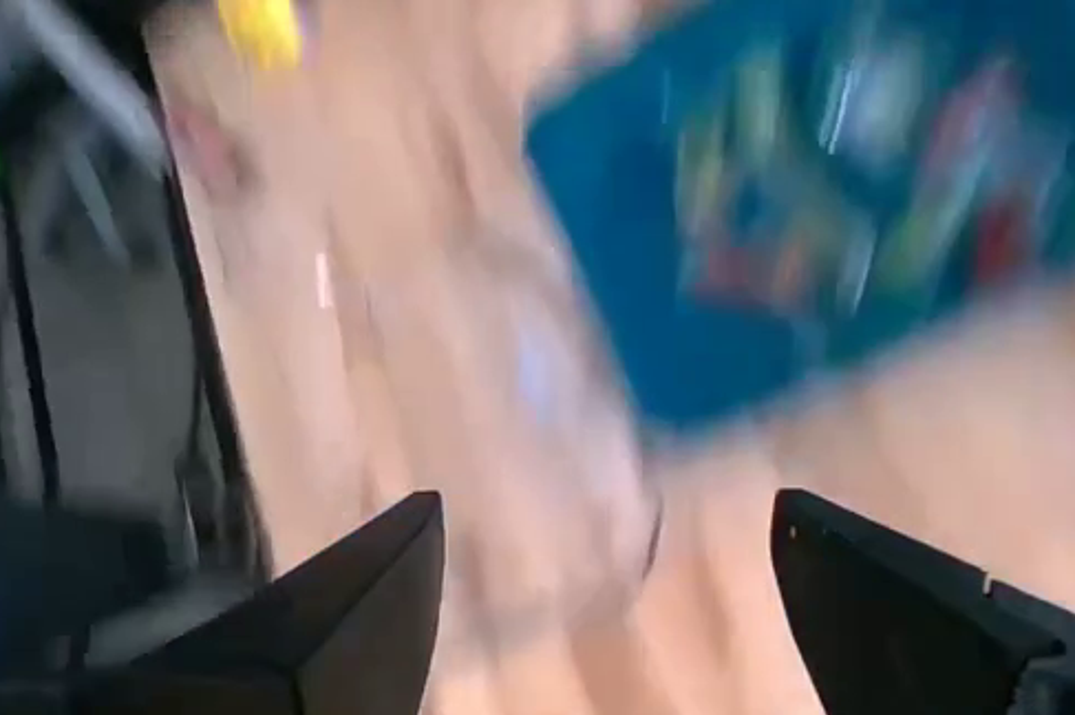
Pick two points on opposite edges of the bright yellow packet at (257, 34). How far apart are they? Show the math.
Real size ~ 5.4 cm
Opposite edges: (228, 34), (301, 34)
Apparent size = 301 - 228 = 73 px
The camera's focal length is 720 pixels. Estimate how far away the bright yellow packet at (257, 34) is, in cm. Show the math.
Distance from the camera = focal length * real size / apparent size = 720 * 5.4 / 73 = 53.3 cm
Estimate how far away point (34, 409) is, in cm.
193.4
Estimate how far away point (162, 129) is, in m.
0.57
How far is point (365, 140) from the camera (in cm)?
48.0
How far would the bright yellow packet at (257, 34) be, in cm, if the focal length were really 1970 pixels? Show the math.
Distance from the camera = focal length * real size / apparent size = 1970 * 5.4 / 73 = 145.7 cm
